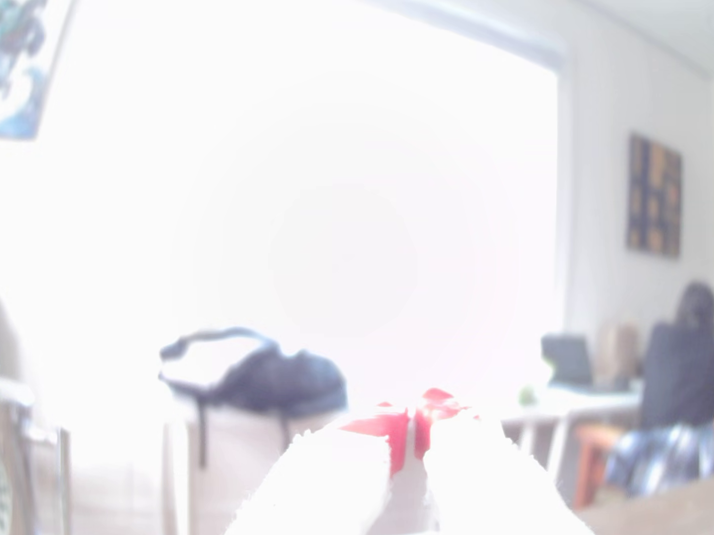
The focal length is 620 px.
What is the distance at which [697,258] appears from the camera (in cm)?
268.0

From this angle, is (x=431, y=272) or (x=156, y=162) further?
(x=431, y=272)

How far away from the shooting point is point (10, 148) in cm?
146.3

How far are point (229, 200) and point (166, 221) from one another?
0.634 ft

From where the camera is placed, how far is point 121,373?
159.5 cm

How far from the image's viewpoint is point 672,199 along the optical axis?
258.7 cm

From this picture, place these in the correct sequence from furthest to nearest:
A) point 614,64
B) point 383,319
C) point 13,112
point 614,64 > point 383,319 > point 13,112

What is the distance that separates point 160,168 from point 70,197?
0.914 feet

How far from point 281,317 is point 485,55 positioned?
121.7 centimetres

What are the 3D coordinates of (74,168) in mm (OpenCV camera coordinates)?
(-790, -281, 1548)

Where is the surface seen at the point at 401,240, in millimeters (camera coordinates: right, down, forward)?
(141, -87, 1967)

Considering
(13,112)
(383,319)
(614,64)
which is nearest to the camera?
(13,112)

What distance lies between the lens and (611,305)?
2362mm

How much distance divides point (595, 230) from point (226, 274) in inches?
57.40

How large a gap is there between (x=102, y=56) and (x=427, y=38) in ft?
3.647

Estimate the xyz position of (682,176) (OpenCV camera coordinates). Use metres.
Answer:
(1.610, -0.463, 2.640)

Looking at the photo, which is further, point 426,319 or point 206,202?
point 426,319

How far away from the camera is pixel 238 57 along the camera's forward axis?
1754 mm

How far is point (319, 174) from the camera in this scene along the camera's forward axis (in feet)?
6.080

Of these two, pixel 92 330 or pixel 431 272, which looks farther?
pixel 431 272

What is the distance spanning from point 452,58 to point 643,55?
3.958 ft

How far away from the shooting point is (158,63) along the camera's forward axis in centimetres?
165.3

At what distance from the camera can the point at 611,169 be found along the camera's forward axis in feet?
7.818
